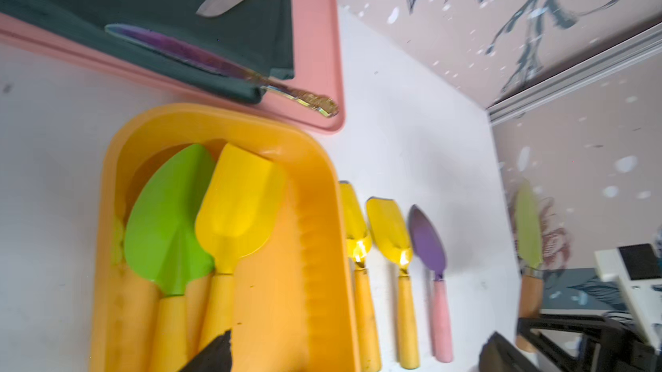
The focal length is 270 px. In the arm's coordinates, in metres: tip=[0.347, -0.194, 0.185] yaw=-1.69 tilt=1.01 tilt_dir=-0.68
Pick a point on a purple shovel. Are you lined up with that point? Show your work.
Purple shovel: at (426, 242)
Spot straight below the gripper: (230, 316)
Gap right in the image ≈ 0.259 m
Gap up in the image ≈ 0.079 m
Image right, in the arm's axes = (cos(yaw), sin(yaw)) = (cos(-1.69), sin(-1.69)) = (-0.119, -0.993)
Image up, in the arm's axes = (-sin(yaw), cos(yaw)) = (0.993, -0.119)
Move = gap right · image right + gap up · image up = 0.259 · (-0.119, -0.993) + 0.079 · (0.993, -0.119) = (0.048, -0.267) m
Target = tip + move = (0.347, -0.194) + (0.048, -0.267) = (0.395, -0.461) m
Length of the move = √(0.048² + (-0.267)²) = 0.271 m
Lined up (within 0.02 m)? 0.271 ≥ 0.02, so no
